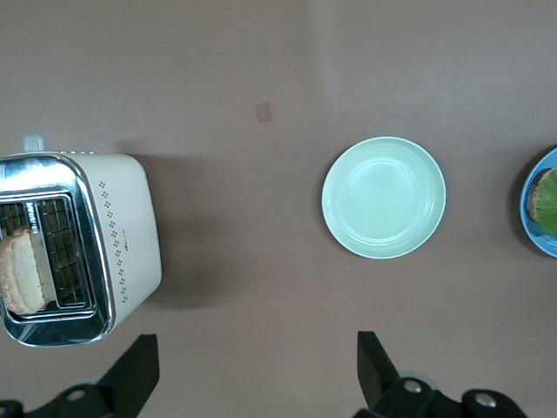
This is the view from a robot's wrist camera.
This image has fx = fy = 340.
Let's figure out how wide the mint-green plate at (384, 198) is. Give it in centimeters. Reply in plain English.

20.1 cm

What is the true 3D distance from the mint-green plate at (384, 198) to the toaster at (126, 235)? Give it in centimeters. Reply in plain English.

Close to 40.1 cm.

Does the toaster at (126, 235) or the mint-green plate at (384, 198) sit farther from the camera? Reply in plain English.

Probably the mint-green plate.

